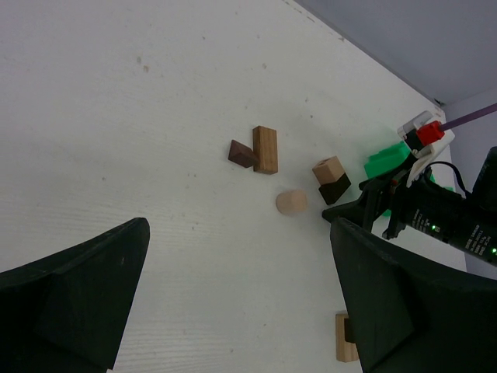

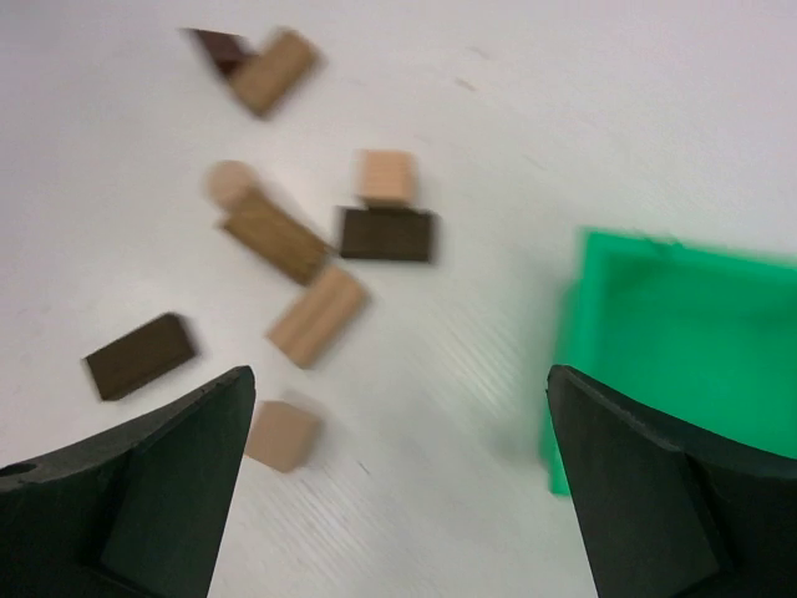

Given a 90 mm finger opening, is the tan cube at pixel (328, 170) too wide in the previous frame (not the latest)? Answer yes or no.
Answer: No
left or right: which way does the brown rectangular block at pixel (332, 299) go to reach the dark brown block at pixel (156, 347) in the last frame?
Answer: left
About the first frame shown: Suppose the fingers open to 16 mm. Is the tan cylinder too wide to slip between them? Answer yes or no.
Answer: Yes
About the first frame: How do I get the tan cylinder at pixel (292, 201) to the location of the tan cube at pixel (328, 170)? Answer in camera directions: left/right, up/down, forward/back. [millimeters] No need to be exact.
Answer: right by 60 / up by 42 / forward by 55
